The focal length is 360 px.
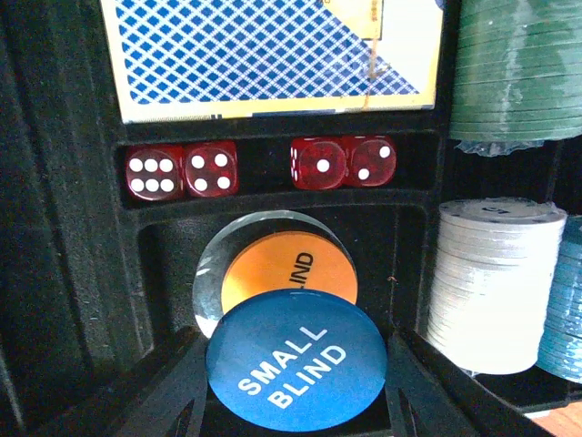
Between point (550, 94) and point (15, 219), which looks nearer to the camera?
point (550, 94)

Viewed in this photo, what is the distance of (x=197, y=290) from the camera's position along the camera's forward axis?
12.8cm

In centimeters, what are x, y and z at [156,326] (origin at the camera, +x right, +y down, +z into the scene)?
(-4.7, 3.8, 12.3)

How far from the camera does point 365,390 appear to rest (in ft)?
0.31

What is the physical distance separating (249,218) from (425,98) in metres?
0.07

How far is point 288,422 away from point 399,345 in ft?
0.14

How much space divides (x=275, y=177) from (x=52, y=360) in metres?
0.11

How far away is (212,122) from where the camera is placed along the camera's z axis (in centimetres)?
10.3

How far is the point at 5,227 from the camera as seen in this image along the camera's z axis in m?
0.12

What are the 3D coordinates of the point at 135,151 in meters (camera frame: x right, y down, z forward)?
(-0.045, -0.019, 0.104)

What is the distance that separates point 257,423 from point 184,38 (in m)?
0.10

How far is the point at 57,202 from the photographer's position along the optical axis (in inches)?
4.67

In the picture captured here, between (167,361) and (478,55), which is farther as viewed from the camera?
(478,55)

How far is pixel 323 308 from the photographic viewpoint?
87mm

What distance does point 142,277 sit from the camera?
0.11m

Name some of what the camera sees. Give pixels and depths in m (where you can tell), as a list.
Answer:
- clear disc (211, 264)
- orange disc (273, 269): 0.121 m
- blue-white card box (273, 55): 0.094 m

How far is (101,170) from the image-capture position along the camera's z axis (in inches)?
4.47

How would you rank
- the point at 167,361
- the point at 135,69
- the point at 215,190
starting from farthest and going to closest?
1. the point at 215,190
2. the point at 135,69
3. the point at 167,361
